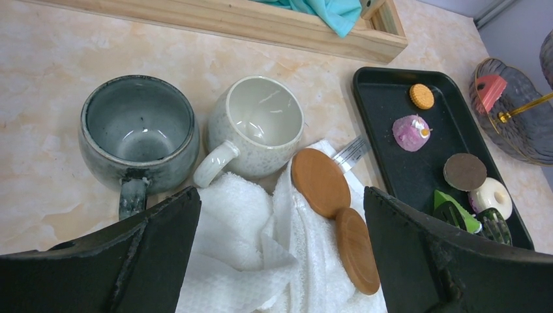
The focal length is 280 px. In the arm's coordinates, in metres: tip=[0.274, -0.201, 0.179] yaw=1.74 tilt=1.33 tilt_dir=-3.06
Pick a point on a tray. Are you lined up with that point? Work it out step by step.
Tray: pixel (411, 169)
Spot straight below the gripper: (237, 227)
Gap right in the image ≈ 0.275 m
Gap up in the image ≈ 0.120 m
Image right, in the arm's axes = (cos(yaw), sin(yaw)) = (cos(1.74), sin(1.74)) = (-0.168, 0.986)
Image up, in the arm's axes = (-sin(yaw), cos(yaw)) = (-0.986, -0.168)
Move = gap right * image right + gap up * image up = 0.275 * (-0.168, 0.986) + 0.120 * (-0.986, -0.168) = (-0.165, 0.251) m
Target = tip + move = (0.274, -0.201) + (-0.165, 0.251) = (0.109, 0.050) m
Length of the move = sqrt((-0.165)^2 + 0.251^2) = 0.300 m
Lined up (within 0.02 m)? 0.300 >= 0.02, so no
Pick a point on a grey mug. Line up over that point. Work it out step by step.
Grey mug: pixel (139, 134)
Spot straight below the gripper: (237, 227)
Gap right in the image ≈ -0.097 m
Gap up in the image ≈ 0.098 m
Image right, in the arm's axes = (cos(yaw), sin(yaw)) = (cos(1.74), sin(1.74)) = (-0.168, 0.986)
Image up, in the arm's axes = (-sin(yaw), cos(yaw)) = (-0.986, -0.168)
Move = gap right * image right + gap up * image up = -0.097 * (-0.168, 0.986) + 0.098 * (-0.986, -0.168) = (-0.080, -0.112) m
Target = tip + move = (0.274, -0.201) + (-0.080, -0.112) = (0.194, -0.313) m
Length of the move = sqrt((-0.080)^2 + (-0.112)^2) = 0.138 m
Lined up before the move (within 0.02 m)? 0.138 >= 0.02, so no
